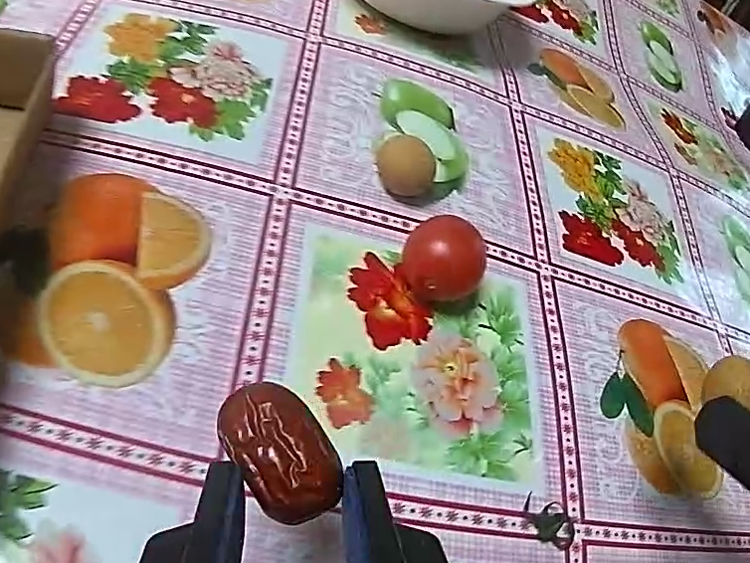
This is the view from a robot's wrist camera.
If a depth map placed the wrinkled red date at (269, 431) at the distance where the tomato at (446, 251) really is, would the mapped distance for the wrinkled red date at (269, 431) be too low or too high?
too high
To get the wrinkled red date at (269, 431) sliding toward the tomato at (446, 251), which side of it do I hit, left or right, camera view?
left
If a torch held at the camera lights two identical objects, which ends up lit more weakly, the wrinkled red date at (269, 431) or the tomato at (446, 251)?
the tomato
